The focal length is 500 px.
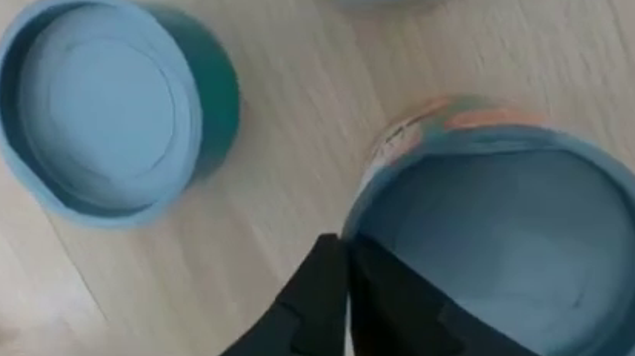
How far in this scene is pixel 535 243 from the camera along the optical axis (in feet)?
0.36

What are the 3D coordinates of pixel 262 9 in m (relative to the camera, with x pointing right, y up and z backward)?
(-0.017, 0.052, -0.154)

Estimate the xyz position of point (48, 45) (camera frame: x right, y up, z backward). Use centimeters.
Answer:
(-7.5, 3.7, -13.6)

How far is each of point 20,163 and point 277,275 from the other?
88 millimetres

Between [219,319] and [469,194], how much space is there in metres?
0.11

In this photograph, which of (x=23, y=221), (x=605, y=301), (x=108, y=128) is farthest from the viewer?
(x=23, y=221)

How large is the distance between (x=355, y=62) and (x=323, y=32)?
13 mm

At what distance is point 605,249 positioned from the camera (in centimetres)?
10.9

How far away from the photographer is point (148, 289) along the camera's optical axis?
185mm

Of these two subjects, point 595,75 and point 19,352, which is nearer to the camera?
point 595,75

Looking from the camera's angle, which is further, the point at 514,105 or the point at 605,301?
the point at 514,105

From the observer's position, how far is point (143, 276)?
18.4 cm

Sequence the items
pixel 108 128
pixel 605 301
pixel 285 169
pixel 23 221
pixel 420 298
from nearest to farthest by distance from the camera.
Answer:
1. pixel 420 298
2. pixel 605 301
3. pixel 108 128
4. pixel 285 169
5. pixel 23 221

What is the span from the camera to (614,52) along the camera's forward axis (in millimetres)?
144

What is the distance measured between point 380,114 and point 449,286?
6.3 centimetres

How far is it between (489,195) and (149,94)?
0.09m

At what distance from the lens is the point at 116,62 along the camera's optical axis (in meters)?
0.14

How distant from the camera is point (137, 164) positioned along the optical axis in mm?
144

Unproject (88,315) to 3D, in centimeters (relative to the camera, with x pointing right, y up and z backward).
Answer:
(-11.7, -7.0, -24.9)

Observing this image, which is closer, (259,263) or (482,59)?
(482,59)

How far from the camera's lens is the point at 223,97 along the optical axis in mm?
148

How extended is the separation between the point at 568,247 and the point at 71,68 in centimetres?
13.6

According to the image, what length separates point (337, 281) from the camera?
0.08 metres
